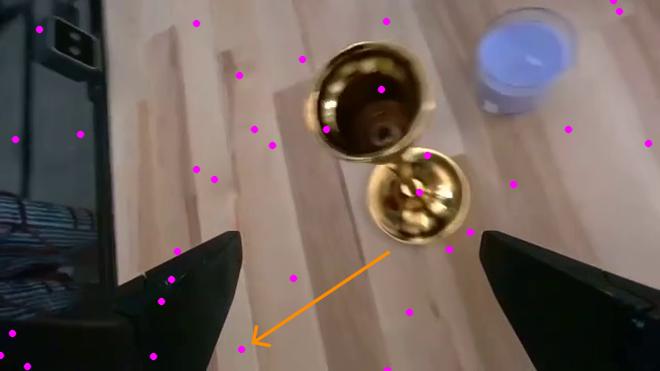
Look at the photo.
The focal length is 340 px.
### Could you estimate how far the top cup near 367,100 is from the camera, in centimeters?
10.2 centimetres

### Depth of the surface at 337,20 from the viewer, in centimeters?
28.3 centimetres

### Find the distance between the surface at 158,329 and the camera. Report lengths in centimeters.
6.4 centimetres

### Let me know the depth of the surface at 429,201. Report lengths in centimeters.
22.8 centimetres

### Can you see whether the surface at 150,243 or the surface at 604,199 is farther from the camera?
the surface at 150,243

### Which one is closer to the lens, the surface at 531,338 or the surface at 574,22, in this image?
the surface at 531,338

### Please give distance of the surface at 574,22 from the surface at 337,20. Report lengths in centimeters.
17.4 centimetres

